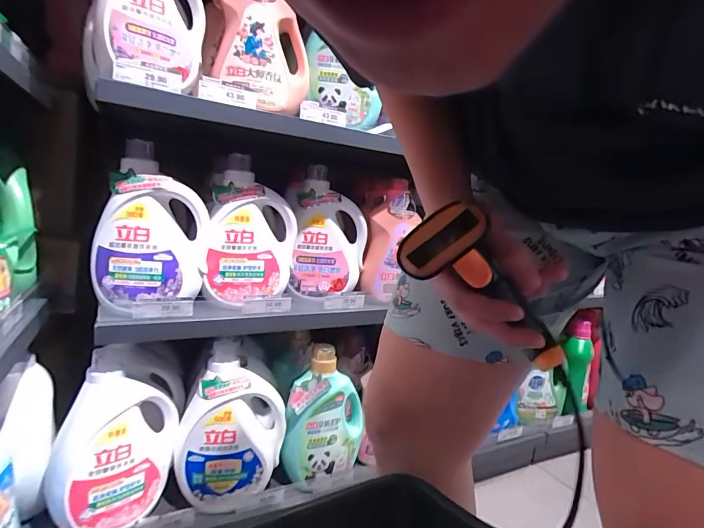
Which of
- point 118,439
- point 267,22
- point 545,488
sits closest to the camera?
point 118,439

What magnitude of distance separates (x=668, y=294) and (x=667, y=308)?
0.036ft

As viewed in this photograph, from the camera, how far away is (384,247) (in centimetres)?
96.6

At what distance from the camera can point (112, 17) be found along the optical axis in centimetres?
67.4

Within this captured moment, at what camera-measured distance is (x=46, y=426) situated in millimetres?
768

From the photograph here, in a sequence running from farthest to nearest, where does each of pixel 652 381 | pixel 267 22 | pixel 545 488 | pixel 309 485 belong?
pixel 545 488 → pixel 309 485 → pixel 267 22 → pixel 652 381

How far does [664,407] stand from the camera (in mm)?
287

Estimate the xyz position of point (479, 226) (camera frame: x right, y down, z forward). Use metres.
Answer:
(0.079, -0.023, 0.251)

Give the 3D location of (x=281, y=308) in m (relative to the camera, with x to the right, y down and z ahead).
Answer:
(-0.147, 0.094, 0.846)

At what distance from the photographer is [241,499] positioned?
81.7cm

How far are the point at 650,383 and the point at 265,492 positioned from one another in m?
0.779

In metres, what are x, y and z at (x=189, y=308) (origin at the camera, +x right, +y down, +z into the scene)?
(-0.308, 0.085, 0.762)

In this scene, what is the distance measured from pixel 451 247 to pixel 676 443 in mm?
206

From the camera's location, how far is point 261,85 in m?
0.780

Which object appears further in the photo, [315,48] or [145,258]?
[315,48]

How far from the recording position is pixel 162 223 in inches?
29.63

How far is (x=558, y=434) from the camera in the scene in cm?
126.8

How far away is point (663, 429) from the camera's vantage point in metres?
0.282

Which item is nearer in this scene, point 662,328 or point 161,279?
point 662,328

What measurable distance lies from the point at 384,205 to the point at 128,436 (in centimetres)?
70.8

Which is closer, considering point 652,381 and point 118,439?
point 652,381

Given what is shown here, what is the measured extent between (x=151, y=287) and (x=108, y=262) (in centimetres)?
8.6

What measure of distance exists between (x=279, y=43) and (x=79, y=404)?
0.769 m
